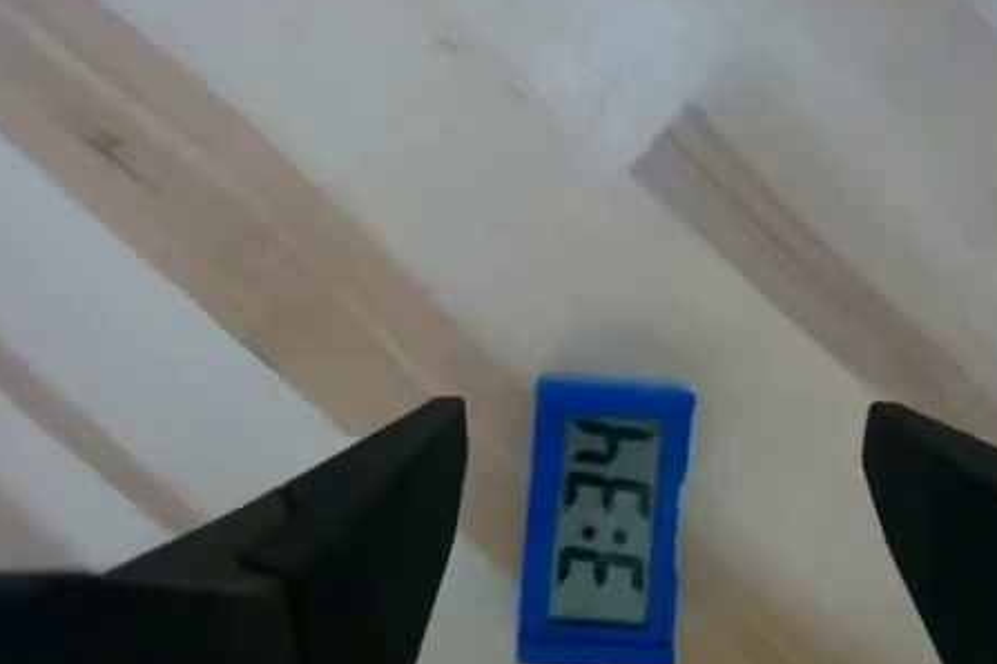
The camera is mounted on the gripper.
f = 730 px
Determine the lateral and vertical displacement of the end effector required to align it with the small grey display in the gripper's frame. Report lengths in centimetres.
Answer:
Left 0.9 cm, down 4.6 cm.
how far forward along the gripper's pointing direction is the small grey display relative to the finger tips
Report lengths in centimetres.
Answer:
Approx. 3.8 cm.
